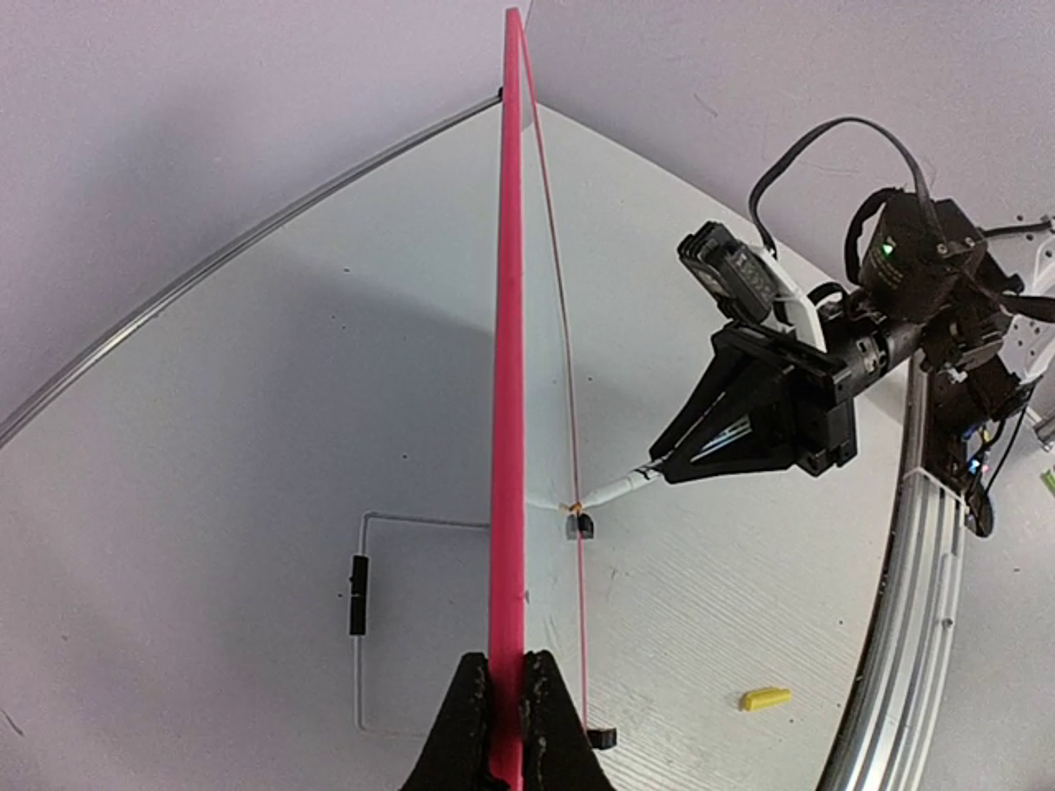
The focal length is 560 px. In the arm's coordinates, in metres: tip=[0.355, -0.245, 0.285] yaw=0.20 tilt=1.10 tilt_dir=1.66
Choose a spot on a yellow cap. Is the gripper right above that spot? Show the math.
Yellow cap: at (760, 699)
Spot straight below the gripper: (425, 723)
Error right in the image ≈ 0.252 m
Error up in the image ≈ 0.006 m
Image right, in the arm's axes = (cos(yaw), sin(yaw)) = (cos(0.20), sin(0.20)) = (0.980, 0.199)
Image up, in the arm's axes = (-sin(yaw), cos(yaw)) = (-0.199, 0.980)
Move = error right · image right + error up · image up = 0.252 · (0.980, 0.199) + 0.006 · (-0.199, 0.980) = (0.246, 0.056) m
Goal = tip + move = (0.355, -0.245) + (0.246, 0.056) = (0.601, -0.189) m
Length of the move = √(0.246² + 0.056²) = 0.252 m
Lined up (within 0.02 m)? 0.252 ≥ 0.02, so no
